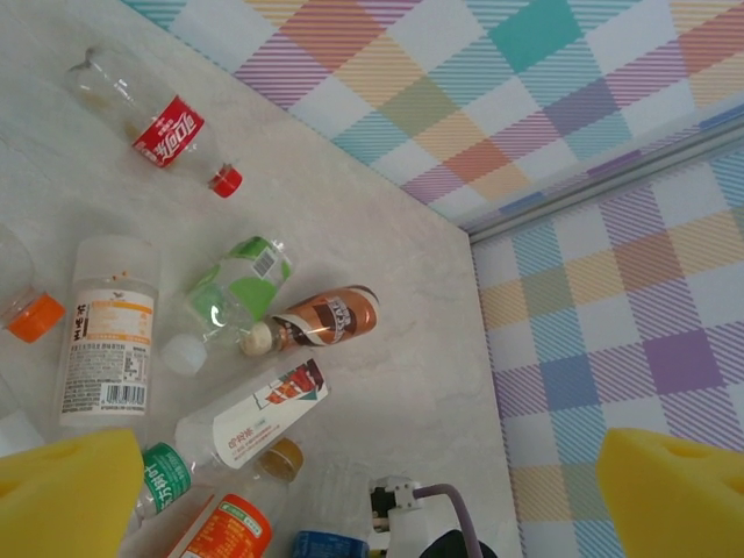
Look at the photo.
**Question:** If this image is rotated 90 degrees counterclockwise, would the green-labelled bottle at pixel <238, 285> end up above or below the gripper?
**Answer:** below

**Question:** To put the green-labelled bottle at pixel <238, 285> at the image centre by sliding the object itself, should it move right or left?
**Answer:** right

